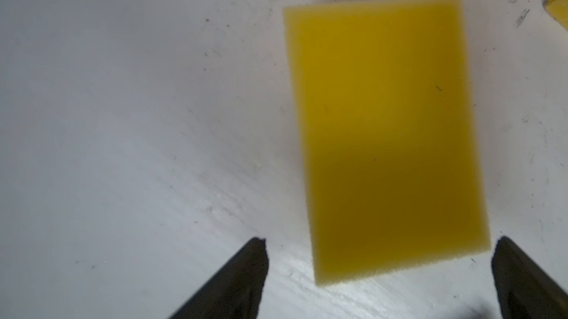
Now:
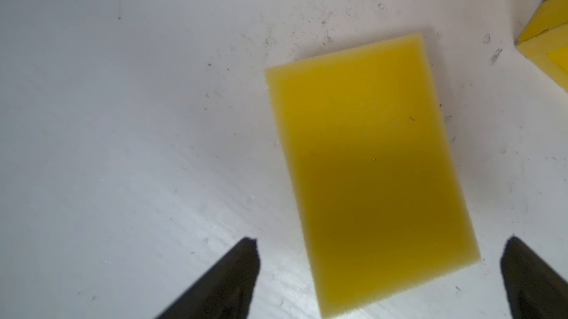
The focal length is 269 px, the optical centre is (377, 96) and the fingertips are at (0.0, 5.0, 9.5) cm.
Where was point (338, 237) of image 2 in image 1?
[346, 212]
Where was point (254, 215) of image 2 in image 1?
[261, 184]
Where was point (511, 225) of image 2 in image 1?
[530, 198]
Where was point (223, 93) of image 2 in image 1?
[224, 52]
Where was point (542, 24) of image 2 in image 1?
out of view
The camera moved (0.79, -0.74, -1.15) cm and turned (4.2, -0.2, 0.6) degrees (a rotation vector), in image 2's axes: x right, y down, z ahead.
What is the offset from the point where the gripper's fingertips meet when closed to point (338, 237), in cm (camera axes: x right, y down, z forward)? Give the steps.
Same point in image 1: (346, 212)
Lens distortion: small
Corrected for the turn = (346, 212) rotated by (-4.2, 0.2, -0.6) degrees = (347, 236)
Disparity in x = 347 − 338 = 9 px, too small to triangulate
Depth ≈ 11.5 cm
Right of the camera ≈ -1.7 cm
Down from the camera ≈ 5.6 cm
From the fingertips = (right, down, depth) − fingertips = (-1.7, 5.6, 11.5) − (0.0, 5.0, 9.5) = (-1.7, 0.6, 2.0) cm
Is that point where the fingertips would close? maybe
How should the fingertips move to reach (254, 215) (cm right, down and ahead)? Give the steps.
Same point in image 1: (261, 184)
Lens distortion: small
Corrected for the turn = (261, 184) rotated by (-4.2, 0.2, -0.6) degrees = (260, 208)
Disparity in y = 208 − 215 = -7 px, too small to triangulate
Depth ≈ 13.3 cm
Right of the camera ≈ -6.1 cm
Down from the camera ≈ 5.5 cm
From the fingertips = (right, down, depth) − fingertips = (-6.1, 5.5, 13.3) − (0.0, 5.0, 9.5) = (-6.1, 0.5, 3.8) cm
Is that point where the fingertips would close? no
